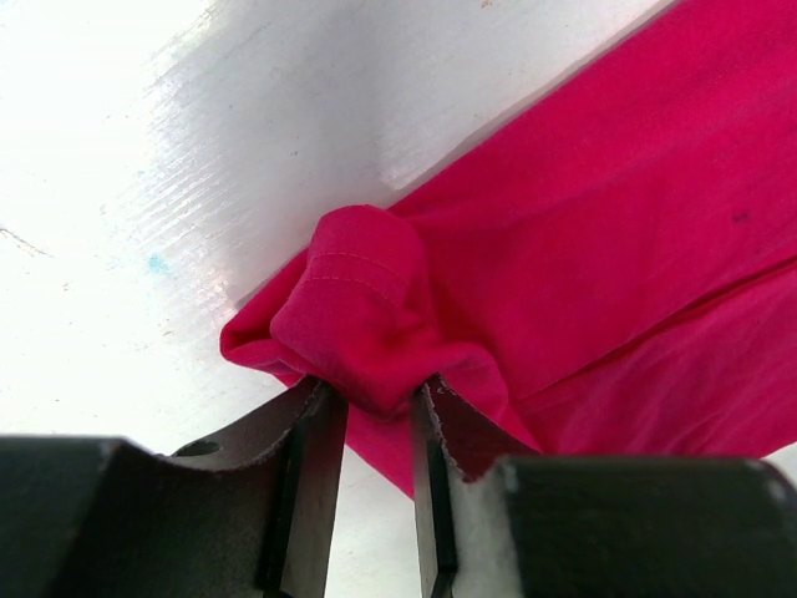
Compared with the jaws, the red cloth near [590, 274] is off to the right.
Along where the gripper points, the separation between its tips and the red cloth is 2.7 centimeters.
